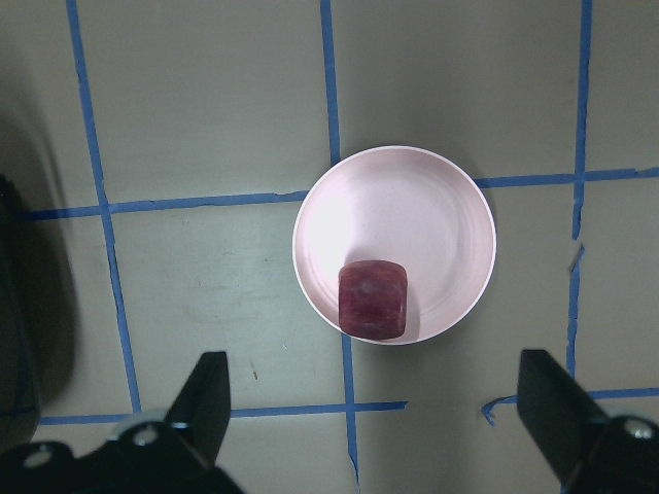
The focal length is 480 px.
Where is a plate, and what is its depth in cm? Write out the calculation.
Position in the image: (399, 205)
Edge pixels: (292, 245), (495, 245)
Size in pixels = 495 - 292 = 203 px
Actual size ~ 19.5 cm
Distance = focal length * actual size / size in pixels = 480 * 19.5 / 203 = 46.1 cm
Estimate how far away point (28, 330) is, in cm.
51.9
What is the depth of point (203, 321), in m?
0.515
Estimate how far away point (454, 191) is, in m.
0.464
